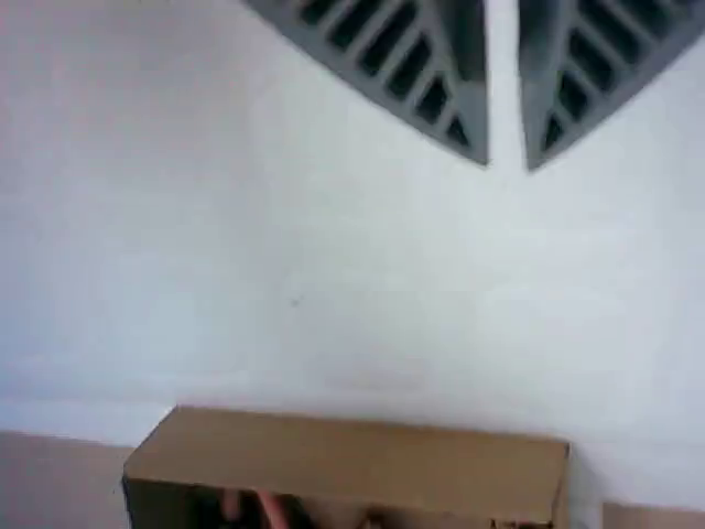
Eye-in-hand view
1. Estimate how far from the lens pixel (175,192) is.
22.2 cm
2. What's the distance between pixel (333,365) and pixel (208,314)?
6.3 cm
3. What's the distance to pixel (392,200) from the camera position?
20.7 cm
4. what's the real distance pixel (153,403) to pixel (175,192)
10.7 cm
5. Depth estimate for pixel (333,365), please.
23.4 cm
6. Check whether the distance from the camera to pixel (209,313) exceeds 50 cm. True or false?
False
